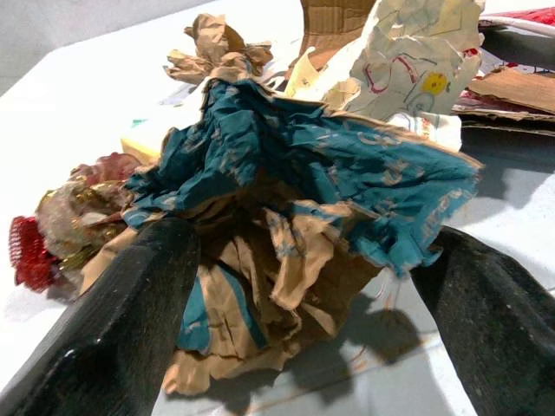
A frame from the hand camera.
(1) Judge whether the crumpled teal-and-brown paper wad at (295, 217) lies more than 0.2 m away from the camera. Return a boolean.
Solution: False
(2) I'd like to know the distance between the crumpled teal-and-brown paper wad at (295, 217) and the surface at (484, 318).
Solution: Around 0.047 m
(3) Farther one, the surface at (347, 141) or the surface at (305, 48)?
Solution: The surface at (305, 48)
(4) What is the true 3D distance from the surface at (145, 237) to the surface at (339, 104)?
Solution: Around 0.085 m
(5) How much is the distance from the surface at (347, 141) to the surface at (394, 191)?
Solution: Around 0.017 m
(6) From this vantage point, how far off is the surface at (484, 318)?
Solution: Around 0.069 m
